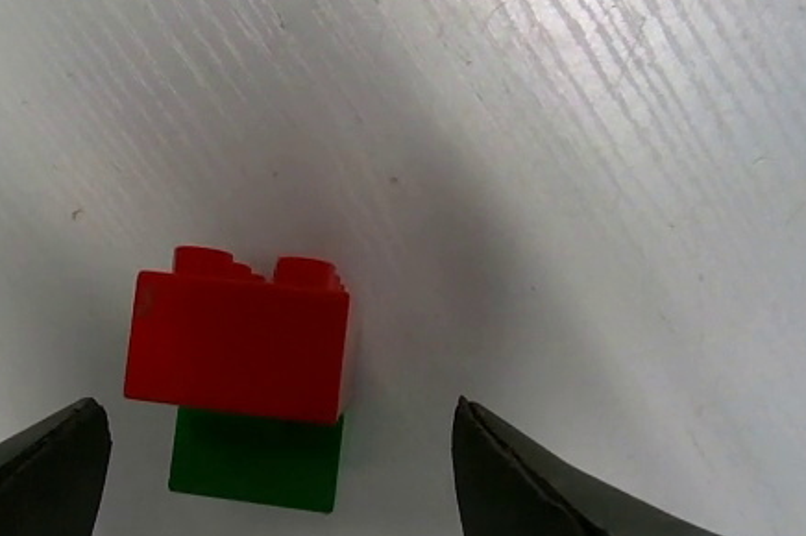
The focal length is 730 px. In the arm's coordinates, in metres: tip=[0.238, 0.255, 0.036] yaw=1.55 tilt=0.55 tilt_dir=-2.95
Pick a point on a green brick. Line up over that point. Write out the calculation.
Green brick: at (257, 459)
Going straight down, the gripper lands at: (278, 418)
Gap right in the image ~ -0.002 m
Gap up in the image ~ -0.002 m
Image right, in the arm's axes = (cos(yaw), sin(yaw)) = (cos(1.55), sin(1.55)) = (0.021, 1.000)
Image up, in the arm's axes = (-sin(yaw), cos(yaw)) = (-1.000, 0.021)
Move = gap right * image right + gap up * image up = -0.002 * (0.021, 1.000) + (-0.002) * (-1.000, 0.021) = (0.002, -0.002) m
New position = tip + move = (0.238, 0.255) + (0.002, -0.002) = (0.240, 0.253) m
Distance to move = sqrt(0.002**2 + (-0.002)**2) = 0.003 m
Already lined up (within 0.02 m)? 0.003 < 0.02, so yes
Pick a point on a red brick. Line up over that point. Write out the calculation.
Red brick: at (241, 355)
Going straight down, the gripper lands at: (278, 418)
Gap right in the image ~ 0.000 m
Gap up in the image ~ 0.028 m
Image right, in the arm's axes = (cos(yaw), sin(yaw)) = (cos(1.55), sin(1.55)) = (0.021, 1.000)
Image up, in the arm's axes = (-sin(yaw), cos(yaw)) = (-1.000, 0.021)
Move = gap right * image right + gap up * image up = 0.000 * (0.021, 1.000) + 0.028 * (-1.000, 0.021) = (-0.028, 0.001) m
New position = tip + move = (0.238, 0.255) + (-0.028, 0.001) = (0.210, 0.256) m
Distance to move = sqrt((-0.028)**2 + 0.001**2) = 0.028 m
Already lined up (within 0.02 m)? 0.028 >= 0.02, so no
